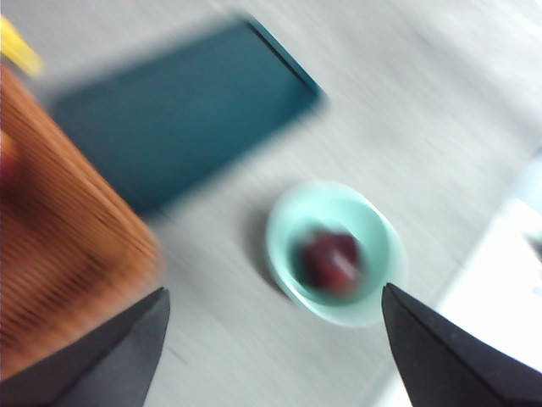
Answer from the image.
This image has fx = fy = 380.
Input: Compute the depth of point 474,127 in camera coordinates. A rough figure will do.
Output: About 0.55 metres from the camera.
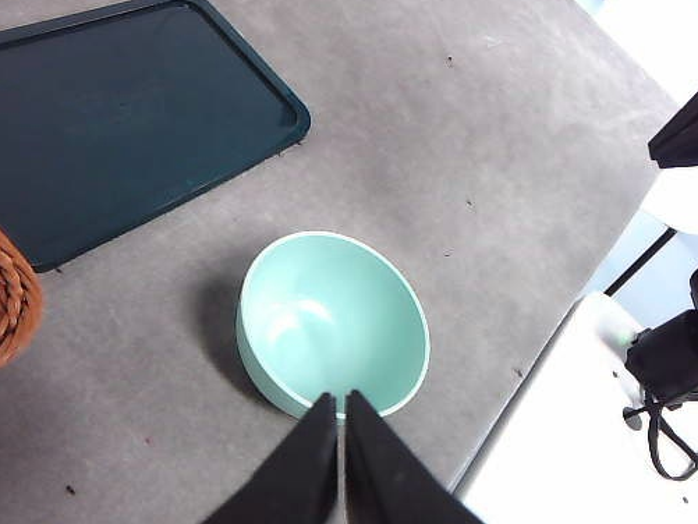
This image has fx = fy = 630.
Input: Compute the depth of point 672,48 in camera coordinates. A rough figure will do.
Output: About 1.04 metres from the camera.
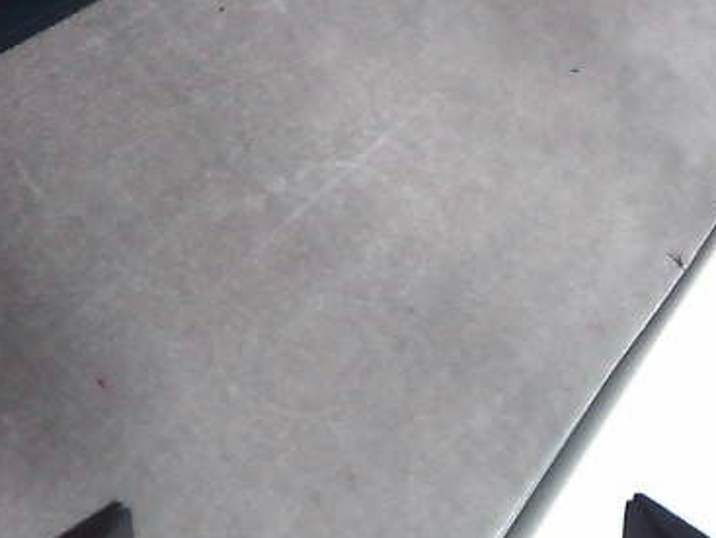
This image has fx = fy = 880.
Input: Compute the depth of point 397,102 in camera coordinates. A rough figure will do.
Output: About 0.39 metres from the camera.
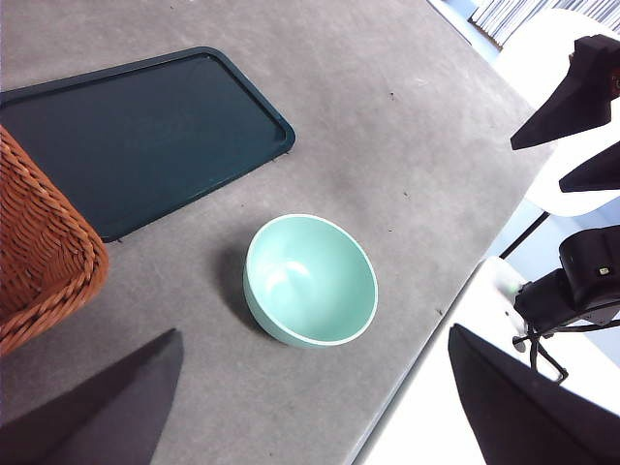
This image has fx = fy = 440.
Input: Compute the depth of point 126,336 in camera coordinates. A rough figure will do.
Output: About 0.33 metres from the camera.
